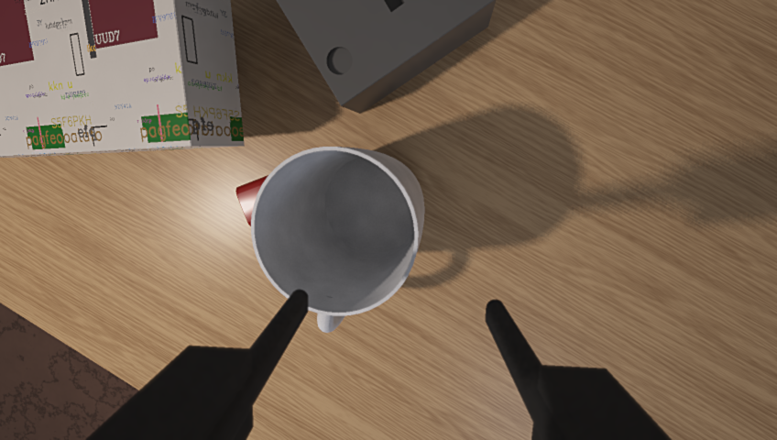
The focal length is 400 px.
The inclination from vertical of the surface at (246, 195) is 89 degrees.
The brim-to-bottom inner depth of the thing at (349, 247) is 11.1 centimeters.
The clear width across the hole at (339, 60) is 1.7 centimeters.
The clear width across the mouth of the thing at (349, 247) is 8.6 centimeters.
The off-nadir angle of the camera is 13 degrees.
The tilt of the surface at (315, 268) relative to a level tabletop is 88 degrees.
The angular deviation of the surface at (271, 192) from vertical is 0 degrees.
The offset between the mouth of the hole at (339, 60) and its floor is 0.4 centimeters.
